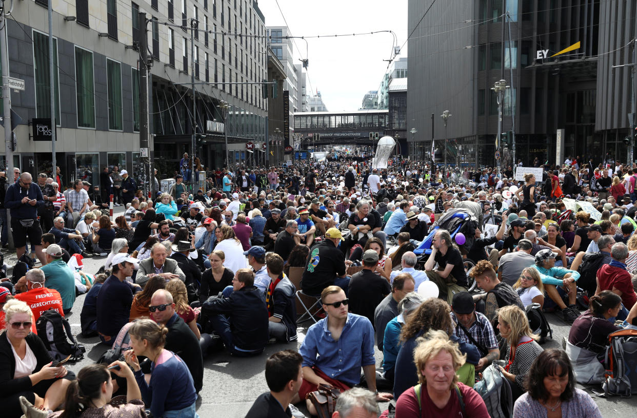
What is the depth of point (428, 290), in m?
7.04
